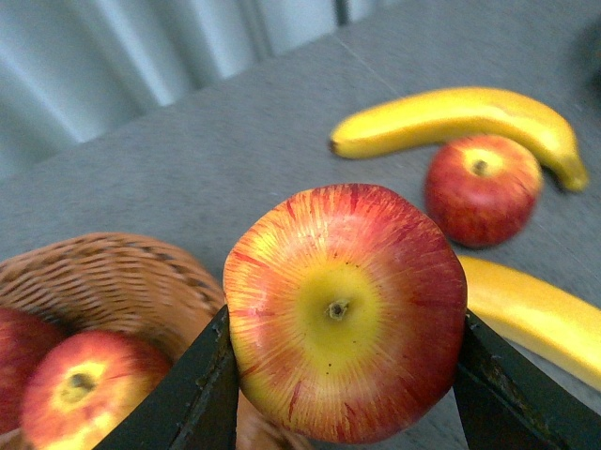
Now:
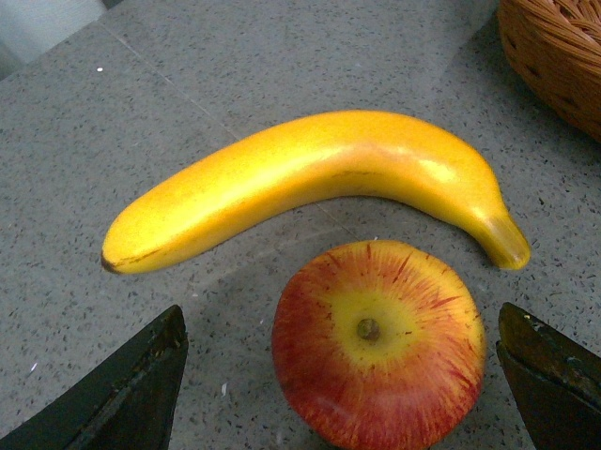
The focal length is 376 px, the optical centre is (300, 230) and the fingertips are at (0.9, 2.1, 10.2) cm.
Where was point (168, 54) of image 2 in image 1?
[373, 56]
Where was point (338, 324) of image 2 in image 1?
[466, 161]
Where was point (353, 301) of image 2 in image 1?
[476, 154]
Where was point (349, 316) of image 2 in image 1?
[472, 159]
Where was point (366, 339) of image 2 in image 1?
[479, 168]
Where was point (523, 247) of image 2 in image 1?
[583, 174]
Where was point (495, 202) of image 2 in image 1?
[571, 148]
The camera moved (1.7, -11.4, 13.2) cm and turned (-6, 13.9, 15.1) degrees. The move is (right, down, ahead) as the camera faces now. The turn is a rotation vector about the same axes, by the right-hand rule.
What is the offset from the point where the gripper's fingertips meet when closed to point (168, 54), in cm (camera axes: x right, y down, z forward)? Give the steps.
Same point in image 1: (373, 56)
Lens distortion: small
With the camera's turn undone = (373, 56) rotated by (6, -13.9, -15.1) degrees = (228, 5)
Parallax in x = 228 - 168 = 60 px
Pixels from centre = 228 - 300 = -72 px
Depth = (focal length * move right - pixels from centre * move ahead) / parallax = (376 * 1.7 - (-72) * 13.2) / 60 = (639.2 - (-950.4)) / 60 = 1589.6 / 60 = 26.5 cm
Right of the camera = (x - centre x) * depth / focal length = (168 - 300) * 26.5 / 376 = -9.3 cm
Down from the camera = (y - centre y) * depth / focal length = (54 - 230) * 26.5 / 376 = -12.4 cm
From the fingertips = (right, down, depth) - fingertips = (-9.3, -12.4, 26.5) - (0.9, 2.1, 10.2) = (-10.2, -14.5, 16.3) cm
Is that point where the fingertips would close? no
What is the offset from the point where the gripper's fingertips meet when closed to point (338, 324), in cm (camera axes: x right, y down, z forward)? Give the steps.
Same point in image 1: (466, 161)
Lens distortion: small
With the camera's turn undone = (466, 161) rotated by (6, -13.9, -15.1) degrees = (343, 98)
Parallax in y = 98 - 324 = -226 px
Pixels from centre = 98 - 230 = -132 px
Depth = (focal length * move down - pixels from centre * move ahead) / parallax = (376 * (-11.4) - (-132) * 13.2) / (-226) = (-4286.4 - (-1742.4)) / (-226) = -2544 / (-226) = 11.3 cm
Right of the camera = (x - centre x) * depth / focal length = (338 - 300) * 11.3 / 376 = 1.1 cm
Down from the camera = (y - centre y) * depth / focal length = (324 - 230) * 11.3 / 376 = 2.8 cm
From the fingertips = (right, down, depth) - fingertips = (1.1, 2.8, 11.3) - (0.9, 2.1, 10.2) = (0.2, 0.7, 1.1) cm
Is that point where the fingertips would close? maybe
